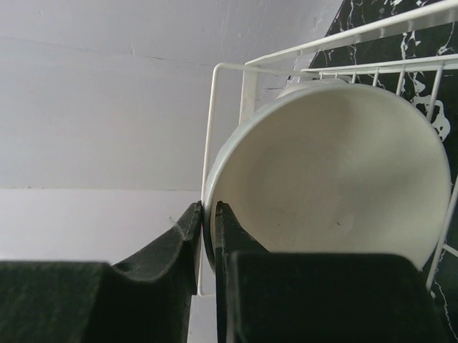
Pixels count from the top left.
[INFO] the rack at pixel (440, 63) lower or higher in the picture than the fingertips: higher
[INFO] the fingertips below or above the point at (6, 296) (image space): above
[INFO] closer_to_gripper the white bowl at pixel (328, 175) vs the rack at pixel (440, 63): white bowl
